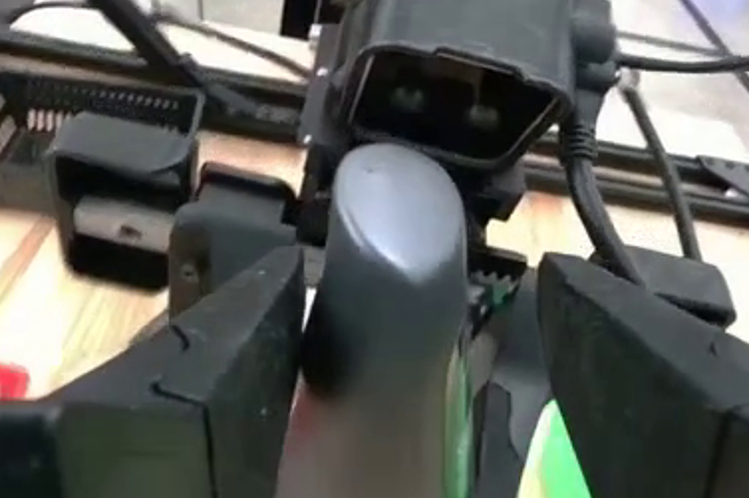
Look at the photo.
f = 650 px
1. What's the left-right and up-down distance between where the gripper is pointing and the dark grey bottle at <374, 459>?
0.008 metres to the left, 0.020 metres down
